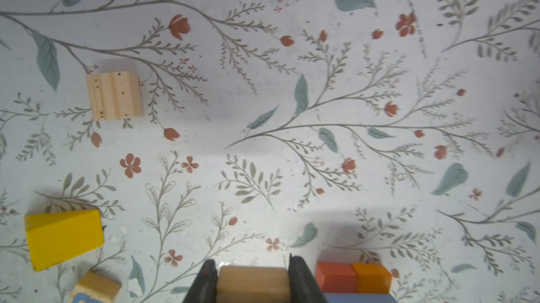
Query: Is the plain wood cube at (113,88) to the left or right of the orange block at (373,276) in the image?
Result: left
Query: Hey, in this wrist-cam shot, is the plain wood cube at (113,88) down or up from the orange block at (373,276)?
Result: up
